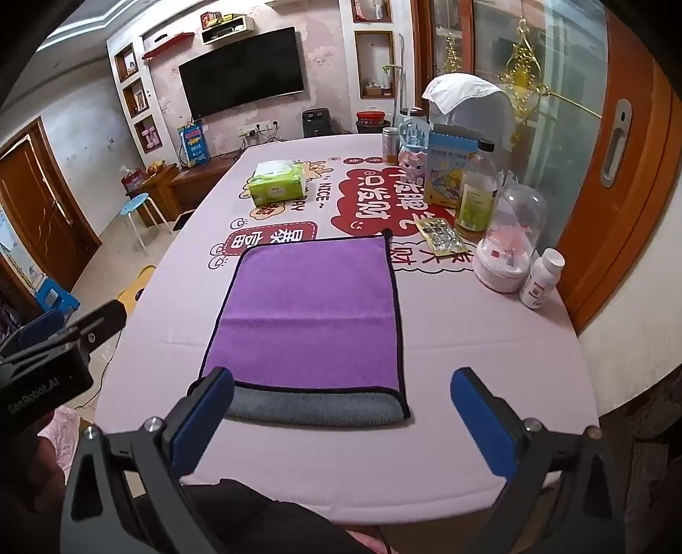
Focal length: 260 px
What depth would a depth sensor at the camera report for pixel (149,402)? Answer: 31.4 centimeters.
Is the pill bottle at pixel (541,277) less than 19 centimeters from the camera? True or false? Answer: False.
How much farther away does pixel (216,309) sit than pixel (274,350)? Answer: 6.4 centimeters.
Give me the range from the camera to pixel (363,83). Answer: 161.1 centimeters.
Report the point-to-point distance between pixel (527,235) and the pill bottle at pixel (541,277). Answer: 7.1 centimeters.
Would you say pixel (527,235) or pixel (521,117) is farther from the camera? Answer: Pixel (521,117).
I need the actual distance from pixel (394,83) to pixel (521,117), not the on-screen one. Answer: 166.9 centimeters.
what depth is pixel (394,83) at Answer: 156.6 centimeters.
